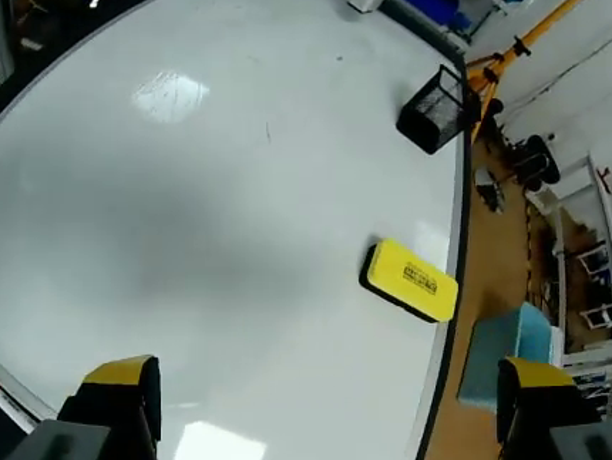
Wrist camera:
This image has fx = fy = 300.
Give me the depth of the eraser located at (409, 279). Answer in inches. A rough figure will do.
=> Somewhere near 11 in.
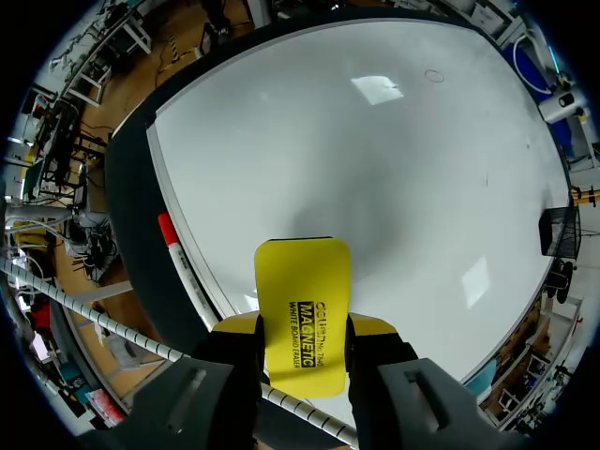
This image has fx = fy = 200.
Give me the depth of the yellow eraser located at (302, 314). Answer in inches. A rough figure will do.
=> Somewhere near 4 in.
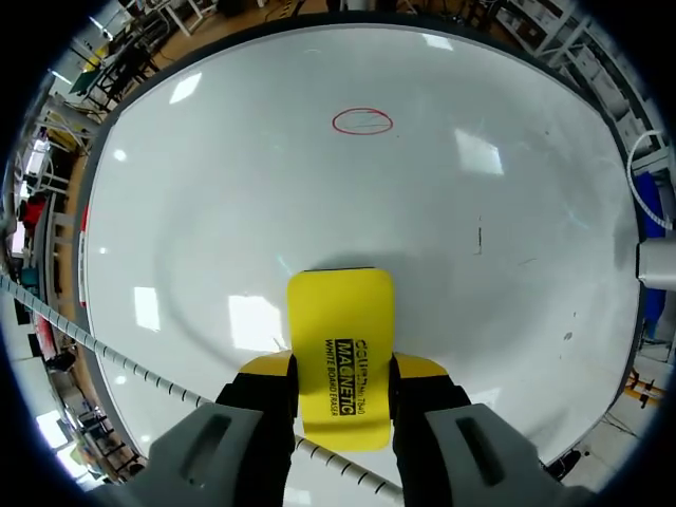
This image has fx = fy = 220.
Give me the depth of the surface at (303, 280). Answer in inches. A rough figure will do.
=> Somewhere near 4 in.
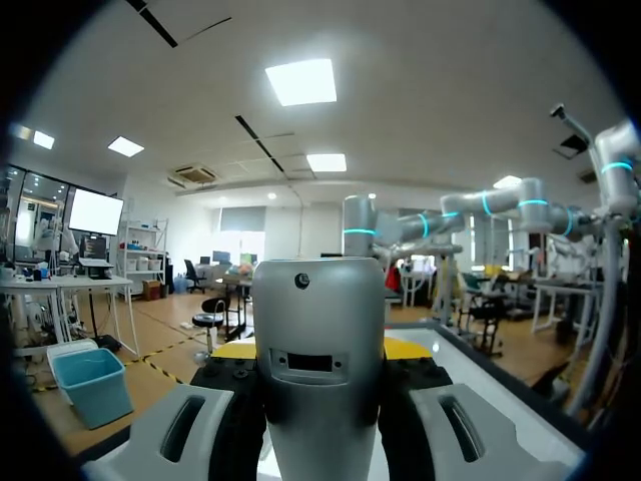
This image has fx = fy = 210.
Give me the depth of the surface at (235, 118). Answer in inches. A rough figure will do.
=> Somewhere near 80 in.
